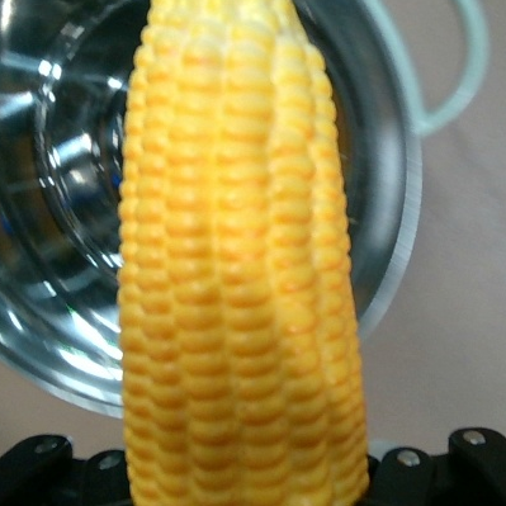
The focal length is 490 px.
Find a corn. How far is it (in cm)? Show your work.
Position in the image: (246, 415)
Opposite edges: (121, 234), (345, 223)
Size in pixels = √((345 − 121)² + (234 − 223)²) = 224 px
True size ≈ 4.1 cm
Depth = focal length × true size ÷ size in pixels = 490 × 4.1 ÷ 224 = 9.0 cm
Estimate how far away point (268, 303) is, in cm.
8.2
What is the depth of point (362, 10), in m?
0.19
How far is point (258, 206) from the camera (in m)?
0.08
